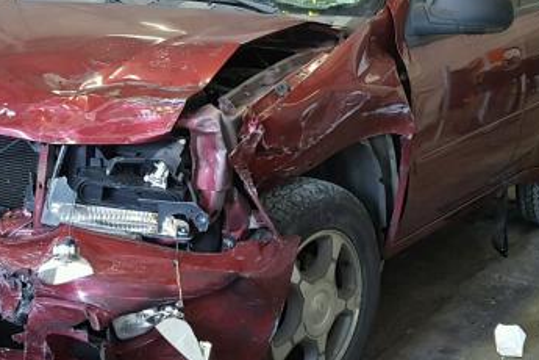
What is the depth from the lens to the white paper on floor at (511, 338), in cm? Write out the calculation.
Opposite edges: (509, 324), (509, 357)
Actual span across the line of sight: about 12.4 cm
Span in the image = 357 - 324 = 33 px
Focal length: about 890 px
Distance = focal length * actual span / span in the image = 890 * 12.4 / 33 = 334.4 cm
